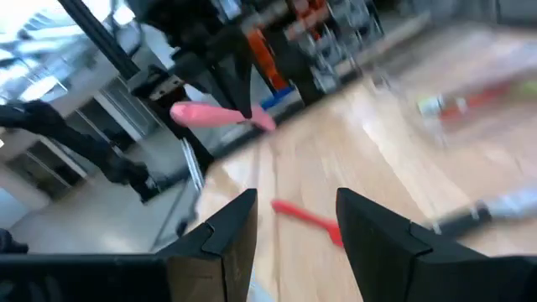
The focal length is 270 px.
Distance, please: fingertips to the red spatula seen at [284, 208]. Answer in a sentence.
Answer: The gap from the gripper tips to the red spatula seen at [284, 208] is around 0.340 m.
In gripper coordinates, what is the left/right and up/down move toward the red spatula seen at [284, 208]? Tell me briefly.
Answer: Move 0.012 m to the right and 0.184 m down.
